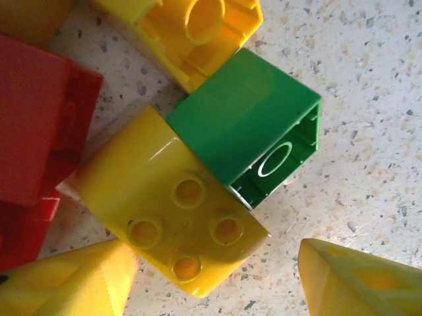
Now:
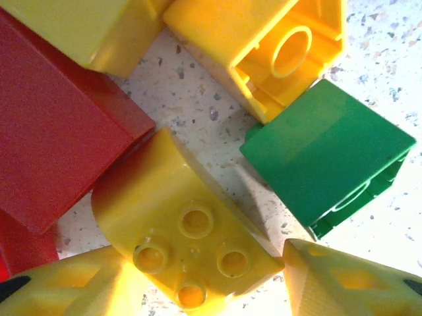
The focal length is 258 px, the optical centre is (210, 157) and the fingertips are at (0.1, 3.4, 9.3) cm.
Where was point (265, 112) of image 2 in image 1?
[187, 81]
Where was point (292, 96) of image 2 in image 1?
[215, 66]
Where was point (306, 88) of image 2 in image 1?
[229, 58]
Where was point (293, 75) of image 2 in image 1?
[214, 45]
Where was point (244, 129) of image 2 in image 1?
[174, 103]
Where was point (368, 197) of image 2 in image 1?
[294, 162]
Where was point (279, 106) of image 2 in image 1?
[204, 76]
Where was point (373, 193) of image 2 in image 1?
[299, 159]
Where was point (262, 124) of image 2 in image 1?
[188, 94]
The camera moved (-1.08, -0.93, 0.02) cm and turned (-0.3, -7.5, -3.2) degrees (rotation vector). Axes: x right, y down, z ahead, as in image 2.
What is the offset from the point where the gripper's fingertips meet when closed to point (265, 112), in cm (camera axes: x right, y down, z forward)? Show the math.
Same point in image 1: (187, 81)
Lens distortion: small
Without the rotation = (187, 81) rotated by (0.3, 7.5, 3.2) degrees = (225, 79)
Disparity in x = 225 − 265 = -40 px
Pixels from centre = 225 − 210 = 15 px
Depth = (focal length × move right − pixels from centre × move ahead) ÷ disparity = (258 × (-1.08) − 15 × 0.02) ÷ (-40) = (-278.64 − 0.3) ÷ (-40) = -278.94 ÷ (-40) = 7.0 cm
Right of the camera = (x − centre x) × depth ÷ focal length = (265 − 210) × 7.0 ÷ 258 = 1.5 cm
Down from the camera = (y − centre y) × depth ÷ focal length = (112 − 157) × 7.0 ÷ 258 = -1.2 cm
From the fingertips = (right, down, depth) − fingertips = (1.5, -1.2, 7.0) − (0.1, 3.4, 9.3) = (1.4, -4.6, -2.3) cm
Between the fingers? no
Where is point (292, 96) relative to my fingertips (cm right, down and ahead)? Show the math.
Same point in image 1: (215, 66)
Lens distortion: small
Without the rotation = (215, 66) rotated by (0.3, 7.5, 3.2) degrees = (254, 65)
Disparity in x = 254 − 292 = -38 px
Pixels from centre = 254 − 210 = 44 px
Depth = (focal length × move right − pixels from centre × move ahead) ÷ disparity = (258 × (-1.08) − 44 × 0.02) ÷ (-38) = (-278.64 − 0.88) ÷ (-38) = -279.52 ÷ (-38) = 7.4 cm
Right of the camera = (x − centre x) × depth ÷ focal length = (292 − 210) × 7.4 ÷ 258 = 2.4 cm
Down from the camera = (y − centre y) × depth ÷ focal length = (96 − 157) × 7.4 ÷ 258 = -1.7 cm
From the fingertips = (right, down, depth) − fingertips = (2.4, -1.7, 7.4) − (0.1, 3.4, 9.3) = (2.3, -5.1, -1.9) cm
Between the fingers? no
